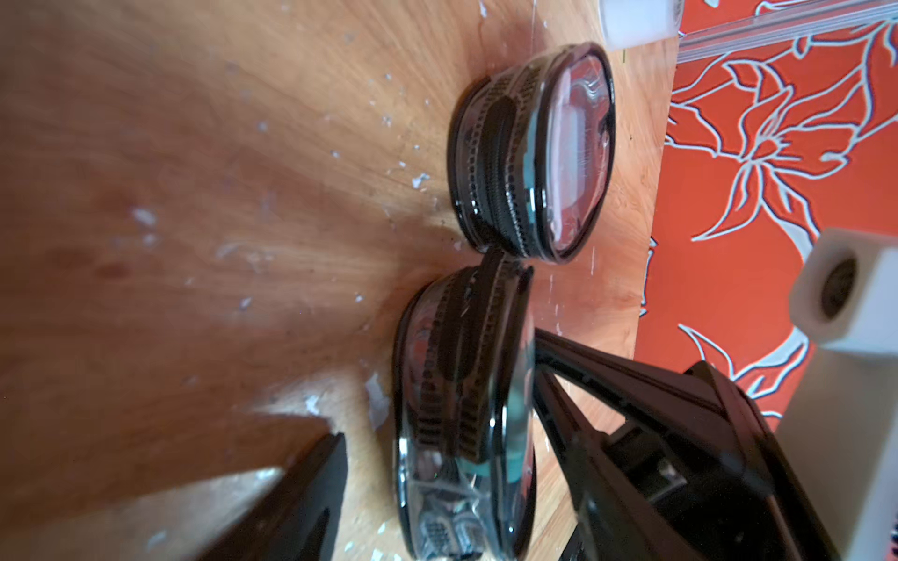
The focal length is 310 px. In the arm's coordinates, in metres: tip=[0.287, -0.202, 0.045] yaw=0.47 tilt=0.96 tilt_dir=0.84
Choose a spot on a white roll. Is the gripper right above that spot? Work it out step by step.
White roll: pixel (828, 300)
Going straight down, the gripper lands at: (454, 449)
Error right in the picture ~ 0.076 m
Error up in the picture ~ 0.041 m
Picture right, in the arm's axes = (cos(yaw), sin(yaw)) = (cos(0.47), sin(0.47)) = (0.892, 0.453)
Picture up, in the arm's axes = (-sin(yaw), cos(yaw)) = (-0.453, 0.892)
Move = error right * picture right + error up * picture up = 0.076 * (0.892, 0.453) + 0.041 * (-0.453, 0.892) = (0.049, 0.071) m
Goal = tip + move = (0.287, -0.202) + (0.049, 0.071) = (0.336, -0.131) m
Length of the move = sqrt(0.049**2 + 0.071**2) = 0.086 m
Lined up (within 0.02 m)? 0.086 >= 0.02, so no
